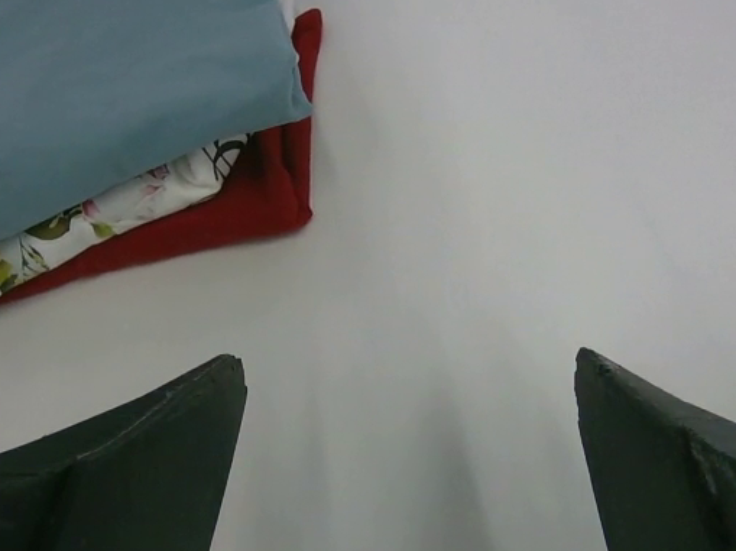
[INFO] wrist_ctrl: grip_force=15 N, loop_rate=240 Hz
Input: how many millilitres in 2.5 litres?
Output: 2.5 litres is 2500 millilitres.
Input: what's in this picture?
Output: A stack of folded fabric in blue, floral print and red sits on a plain white surface, with two dark gripper fingers at the bottom edge.
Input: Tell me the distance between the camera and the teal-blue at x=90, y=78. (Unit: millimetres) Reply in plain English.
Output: 292mm, roughly.
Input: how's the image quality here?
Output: Dim and slightly soft
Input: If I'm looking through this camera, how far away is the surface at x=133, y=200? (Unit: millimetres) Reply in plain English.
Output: 287mm or so.
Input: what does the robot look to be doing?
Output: It looks like it's handling or stacking folded fabric, though nothing is in the gripper's grasp right now.
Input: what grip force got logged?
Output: The logged grip force was 15 N.
